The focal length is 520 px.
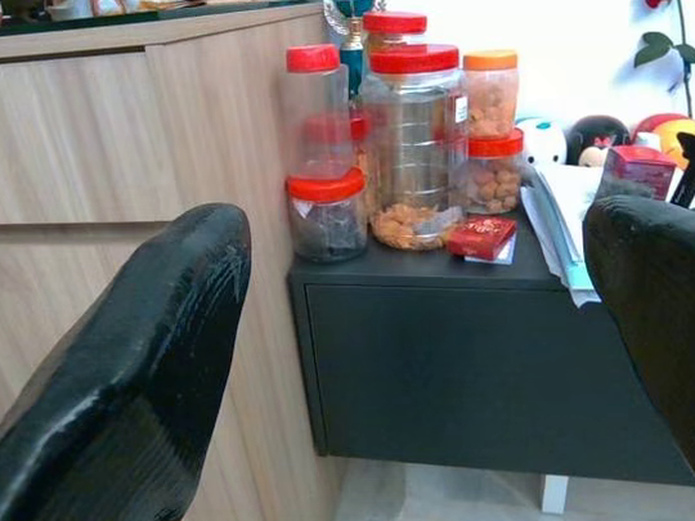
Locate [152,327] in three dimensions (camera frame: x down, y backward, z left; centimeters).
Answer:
(0.8, -6.1, 2.3)

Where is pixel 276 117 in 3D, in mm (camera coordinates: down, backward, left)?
(-178, -640, 90)

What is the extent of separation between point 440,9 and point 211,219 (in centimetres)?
90.6

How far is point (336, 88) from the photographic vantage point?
2.079ft

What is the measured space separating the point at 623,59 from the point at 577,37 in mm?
87

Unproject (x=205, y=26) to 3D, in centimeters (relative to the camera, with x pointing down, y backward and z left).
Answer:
(-20.8, -45.2, 12.7)

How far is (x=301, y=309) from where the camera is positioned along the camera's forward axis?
692mm

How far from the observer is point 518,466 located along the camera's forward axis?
748 mm

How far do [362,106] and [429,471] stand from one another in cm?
72.2

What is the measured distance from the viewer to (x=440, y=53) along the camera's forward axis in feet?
2.000

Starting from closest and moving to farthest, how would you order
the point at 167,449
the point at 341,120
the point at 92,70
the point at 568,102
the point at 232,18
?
the point at 167,449 < the point at 92,70 < the point at 232,18 < the point at 341,120 < the point at 568,102

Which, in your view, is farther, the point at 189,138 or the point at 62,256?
the point at 62,256

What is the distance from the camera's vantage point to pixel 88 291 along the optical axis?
532 mm

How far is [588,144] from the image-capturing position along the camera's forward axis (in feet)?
2.702

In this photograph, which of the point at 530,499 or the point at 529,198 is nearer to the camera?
the point at 529,198

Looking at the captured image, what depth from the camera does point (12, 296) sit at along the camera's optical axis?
0.555 m

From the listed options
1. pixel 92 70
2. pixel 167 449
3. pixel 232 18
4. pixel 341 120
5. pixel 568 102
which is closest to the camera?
pixel 167 449

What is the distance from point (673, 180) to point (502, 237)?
21.2 cm

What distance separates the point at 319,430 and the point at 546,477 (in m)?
0.410

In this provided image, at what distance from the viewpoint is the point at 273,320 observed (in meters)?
0.638

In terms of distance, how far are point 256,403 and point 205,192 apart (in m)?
0.251

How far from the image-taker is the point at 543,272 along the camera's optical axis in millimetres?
627
